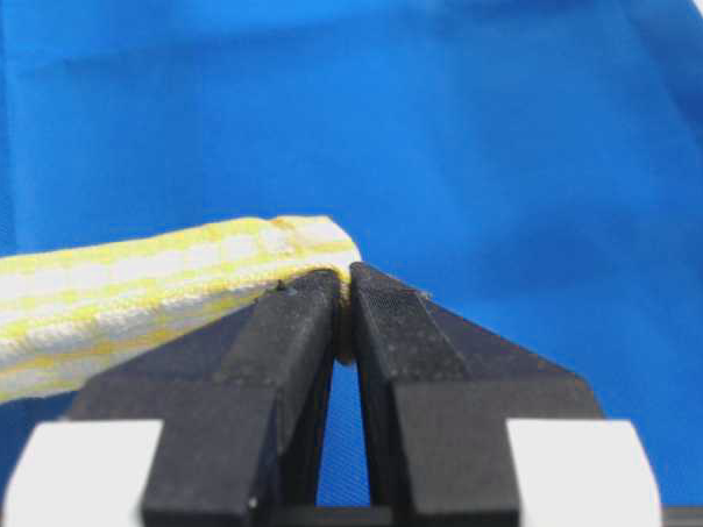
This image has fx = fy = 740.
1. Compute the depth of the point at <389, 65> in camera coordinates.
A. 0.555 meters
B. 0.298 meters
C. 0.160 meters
B. 0.298 meters
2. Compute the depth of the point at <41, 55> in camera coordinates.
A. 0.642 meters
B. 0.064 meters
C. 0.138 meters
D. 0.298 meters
D. 0.298 meters
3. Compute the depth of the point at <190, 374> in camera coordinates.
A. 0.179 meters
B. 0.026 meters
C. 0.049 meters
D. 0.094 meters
D. 0.094 meters
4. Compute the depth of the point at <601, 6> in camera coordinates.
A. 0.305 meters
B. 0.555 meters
A. 0.305 meters
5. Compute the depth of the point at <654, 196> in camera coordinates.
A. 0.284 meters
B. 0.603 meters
A. 0.284 meters
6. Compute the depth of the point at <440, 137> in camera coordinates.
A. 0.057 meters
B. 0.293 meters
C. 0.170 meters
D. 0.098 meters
B. 0.293 meters
